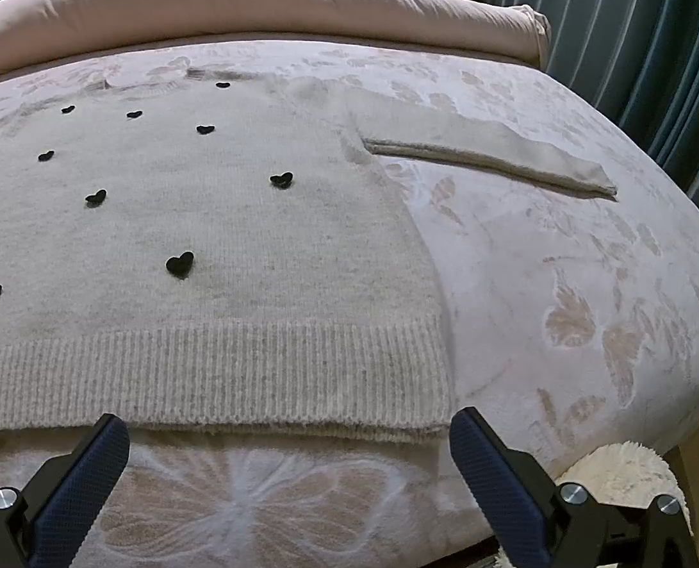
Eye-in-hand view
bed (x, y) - 608,291
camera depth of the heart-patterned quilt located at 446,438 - Not in the image.
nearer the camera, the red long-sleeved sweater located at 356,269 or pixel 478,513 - Red long-sleeved sweater not found.
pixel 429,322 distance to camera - 23.1 centimetres.
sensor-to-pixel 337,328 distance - 22.5 centimetres.
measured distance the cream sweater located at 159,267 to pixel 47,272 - 8.7 centimetres.
